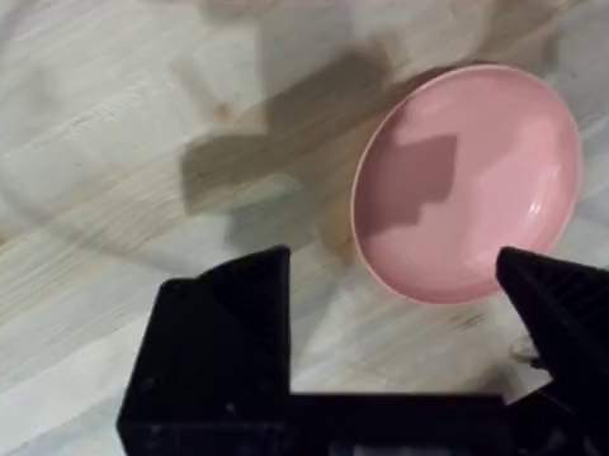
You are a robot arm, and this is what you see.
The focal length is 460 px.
how far is the point at (235, 61) from the point at (31, 123) in real life
Answer in cm. A rough figure will do. 13cm
40cm — is the point at (31, 123) closer than that to the camera? Yes
What's the depth of the point at (392, 57) in this frame, in cm? A rough figure will do. 31cm
